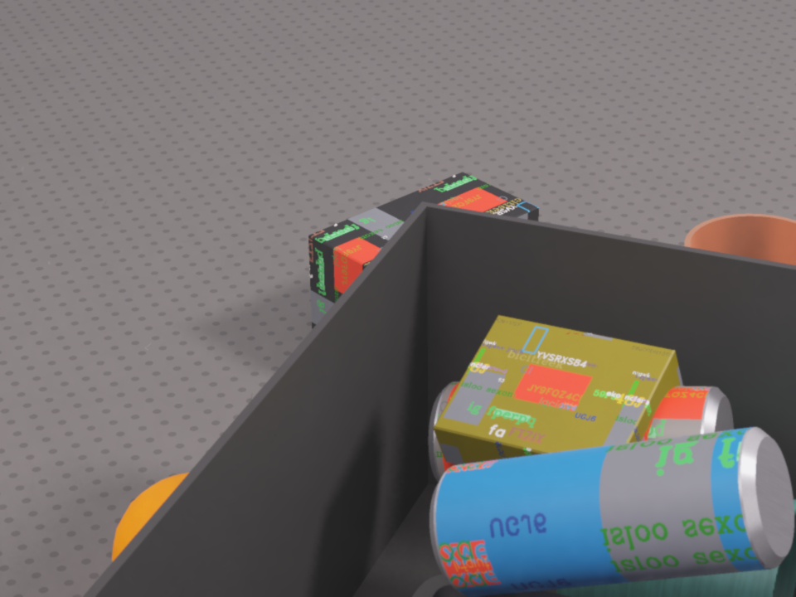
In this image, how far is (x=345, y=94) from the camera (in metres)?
1.494

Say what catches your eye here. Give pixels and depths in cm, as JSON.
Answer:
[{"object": "box", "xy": [552, 393], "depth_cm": 86.6}]

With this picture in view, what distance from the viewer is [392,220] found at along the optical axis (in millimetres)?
1156

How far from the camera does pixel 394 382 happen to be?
3.129ft

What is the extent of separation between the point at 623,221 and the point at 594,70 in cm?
26.0

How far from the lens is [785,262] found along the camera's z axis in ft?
3.533

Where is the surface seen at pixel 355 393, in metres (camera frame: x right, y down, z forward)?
(-0.020, 0.045, 0.904)

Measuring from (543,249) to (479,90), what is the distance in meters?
0.575

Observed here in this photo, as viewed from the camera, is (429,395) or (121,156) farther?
(121,156)

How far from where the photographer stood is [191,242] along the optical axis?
128.5cm

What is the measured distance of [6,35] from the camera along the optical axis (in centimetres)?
161.0

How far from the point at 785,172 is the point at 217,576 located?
0.704 m

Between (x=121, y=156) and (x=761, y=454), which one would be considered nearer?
(x=761, y=454)

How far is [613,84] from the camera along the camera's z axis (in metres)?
1.506

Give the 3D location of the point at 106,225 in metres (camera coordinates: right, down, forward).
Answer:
(-0.198, -0.050, 1.308)

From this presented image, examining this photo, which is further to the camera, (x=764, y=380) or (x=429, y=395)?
(x=429, y=395)

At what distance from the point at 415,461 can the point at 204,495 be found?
0.260 meters

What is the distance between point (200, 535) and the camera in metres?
0.766
